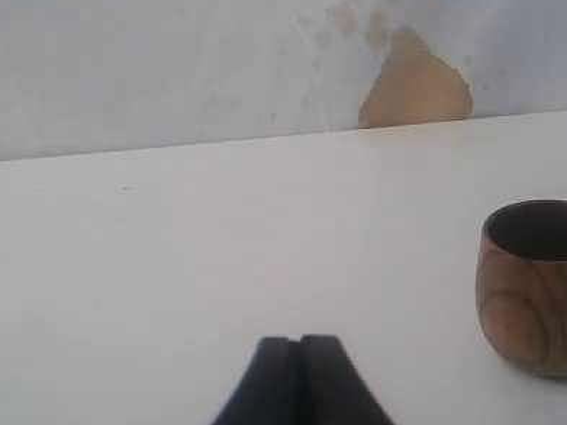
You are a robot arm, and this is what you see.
Query: Let me know the depth of point column 492, row 118. No need to be exact. Write numbers in words.
Result: Seventy-one centimetres.
Query: More than 30 centimetres between the camera and point column 266, row 234? (Y/N)
Result: Y.
Query: What's the camera's distance to point column 547, row 173? No need to be exact. Write numbers in words.
Result: Fifty-eight centimetres.
Query: From the camera, how far is point column 458, row 36? No need to be exact. Write numbers in words.
Result: Sixty-seven centimetres.
